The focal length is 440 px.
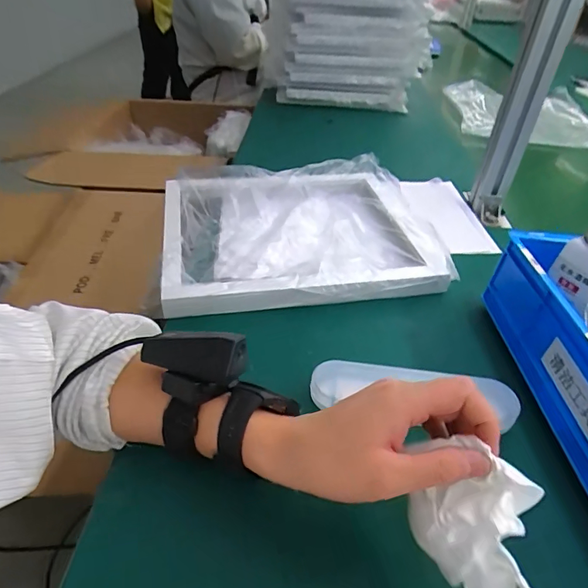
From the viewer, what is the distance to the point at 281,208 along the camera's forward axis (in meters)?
0.65

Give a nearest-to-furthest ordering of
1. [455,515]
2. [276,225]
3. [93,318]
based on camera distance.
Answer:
[455,515], [93,318], [276,225]

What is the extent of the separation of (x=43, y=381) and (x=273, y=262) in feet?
0.98

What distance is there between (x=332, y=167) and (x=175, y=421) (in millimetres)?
491

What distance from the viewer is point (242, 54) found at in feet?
4.96

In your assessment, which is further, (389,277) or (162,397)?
(389,277)

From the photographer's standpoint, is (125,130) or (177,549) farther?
(125,130)

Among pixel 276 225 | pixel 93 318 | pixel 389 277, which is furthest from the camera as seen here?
pixel 276 225

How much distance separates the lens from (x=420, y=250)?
52.9cm

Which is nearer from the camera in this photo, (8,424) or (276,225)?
(8,424)

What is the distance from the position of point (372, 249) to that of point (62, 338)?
359 millimetres

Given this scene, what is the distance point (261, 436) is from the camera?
28.4 centimetres

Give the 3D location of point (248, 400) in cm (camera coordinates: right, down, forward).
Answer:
(-3.1, 7.2, 30.0)

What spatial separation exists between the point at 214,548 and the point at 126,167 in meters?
1.05

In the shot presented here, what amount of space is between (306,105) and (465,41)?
1272mm

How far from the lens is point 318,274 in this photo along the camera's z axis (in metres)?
0.49

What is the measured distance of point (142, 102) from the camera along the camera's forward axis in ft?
4.90

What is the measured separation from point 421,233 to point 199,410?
1.230 feet

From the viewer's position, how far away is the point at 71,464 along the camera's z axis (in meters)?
0.48

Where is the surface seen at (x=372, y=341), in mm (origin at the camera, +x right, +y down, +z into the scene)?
(92, 55, 518)

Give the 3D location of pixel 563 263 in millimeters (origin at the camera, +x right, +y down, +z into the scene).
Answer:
(253, -29, 413)

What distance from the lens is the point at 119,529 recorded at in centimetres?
31.0
